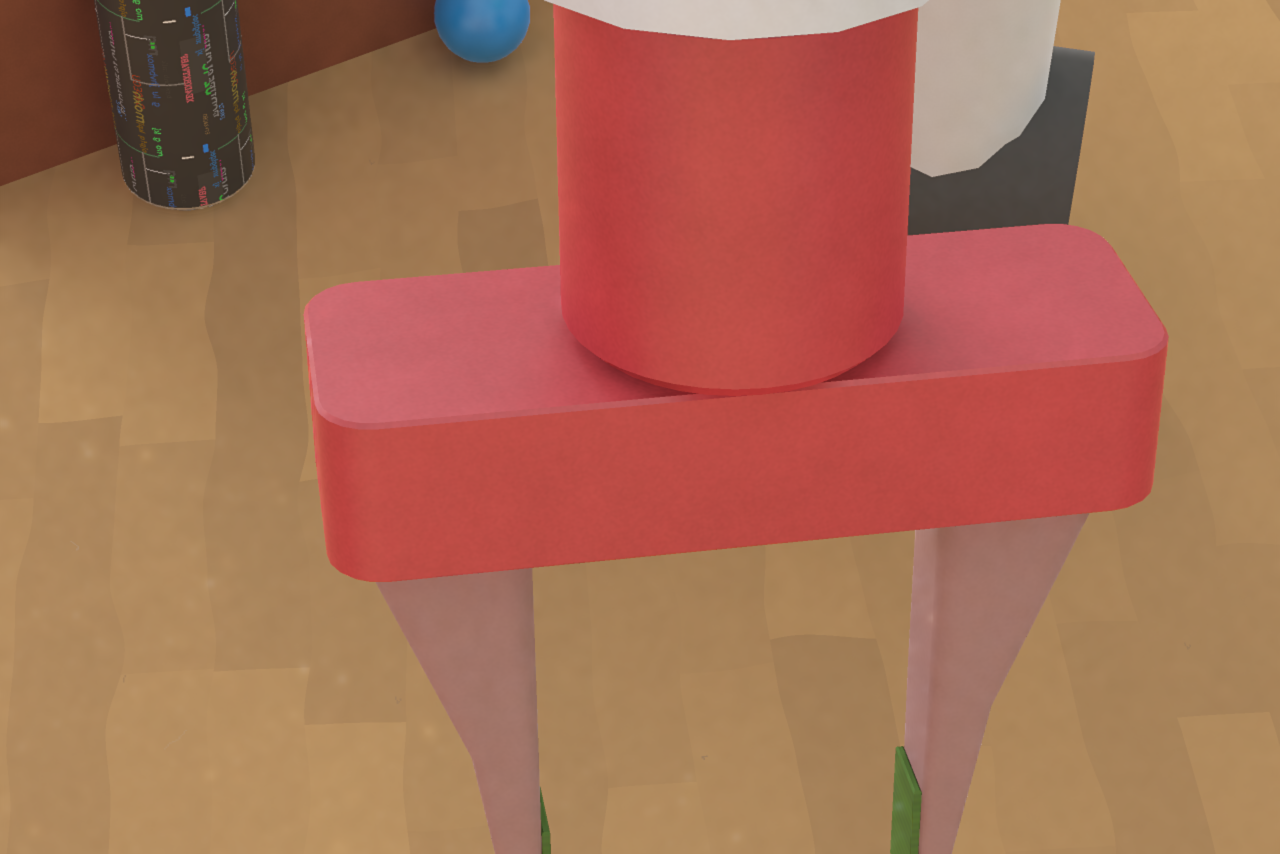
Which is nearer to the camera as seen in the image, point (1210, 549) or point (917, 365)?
point (917, 365)

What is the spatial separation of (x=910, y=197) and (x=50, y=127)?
361mm

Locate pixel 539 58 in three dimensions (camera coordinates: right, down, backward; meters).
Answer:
(-0.042, -0.155, -1.162)

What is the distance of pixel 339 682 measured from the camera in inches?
36.93

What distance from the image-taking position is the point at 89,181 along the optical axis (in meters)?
1.11

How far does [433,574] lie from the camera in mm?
440

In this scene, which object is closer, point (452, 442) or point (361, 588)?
point (452, 442)

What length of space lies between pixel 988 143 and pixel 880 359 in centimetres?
50.9

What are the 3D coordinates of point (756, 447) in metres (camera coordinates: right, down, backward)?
(0.018, 0.003, -0.438)

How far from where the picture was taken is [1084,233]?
0.48 metres

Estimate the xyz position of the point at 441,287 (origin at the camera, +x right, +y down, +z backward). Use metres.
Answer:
(-0.033, -0.023, -0.461)

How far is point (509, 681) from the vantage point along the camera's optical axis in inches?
18.49

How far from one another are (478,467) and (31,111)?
0.70 m

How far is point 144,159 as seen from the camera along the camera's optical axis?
107.4 cm

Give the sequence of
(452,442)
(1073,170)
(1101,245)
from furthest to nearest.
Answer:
(1073,170) → (1101,245) → (452,442)

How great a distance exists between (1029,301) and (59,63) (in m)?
0.70

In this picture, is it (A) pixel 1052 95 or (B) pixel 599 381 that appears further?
(A) pixel 1052 95

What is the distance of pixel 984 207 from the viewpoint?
0.94m

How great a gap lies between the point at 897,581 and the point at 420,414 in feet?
1.84

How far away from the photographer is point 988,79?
910mm

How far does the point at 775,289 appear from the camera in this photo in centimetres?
41.8

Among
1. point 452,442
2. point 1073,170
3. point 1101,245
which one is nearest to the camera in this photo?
point 452,442

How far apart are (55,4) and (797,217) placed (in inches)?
27.72
